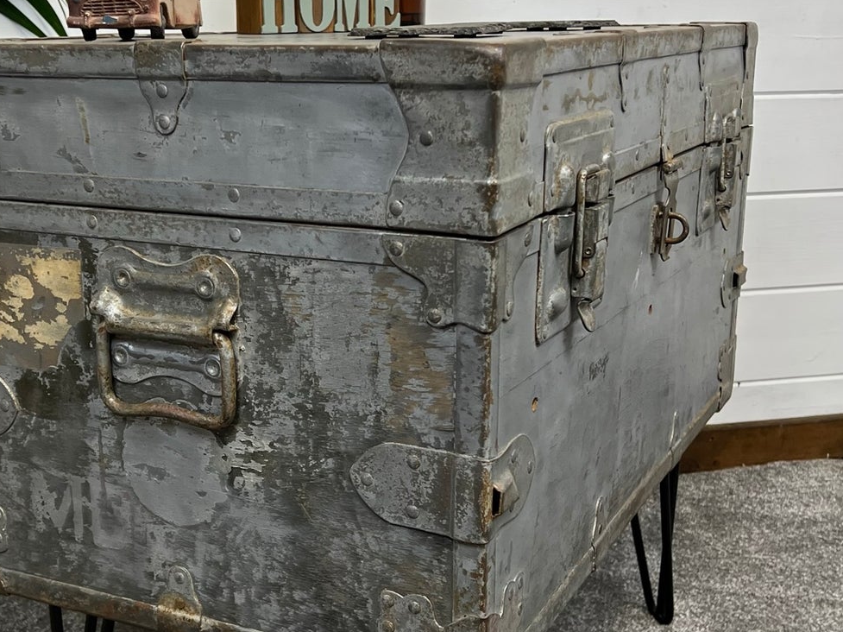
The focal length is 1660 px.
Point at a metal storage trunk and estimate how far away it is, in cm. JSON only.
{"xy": [323, 324], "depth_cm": 114.5}
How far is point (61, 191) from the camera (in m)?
1.225
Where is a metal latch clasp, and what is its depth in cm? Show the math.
Location: (575, 222)
Edge pixels: (556, 331), (587, 116)
Size in the image = √((587 − 556)² + (331 − 116)²) = 217 px
Physical size ≈ 15.9 cm
Distance = focal length × physical size ÷ size in the image = 1660 × 15.9 ÷ 217 = 121.6 cm
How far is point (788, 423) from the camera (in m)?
2.332
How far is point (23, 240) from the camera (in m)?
1.253
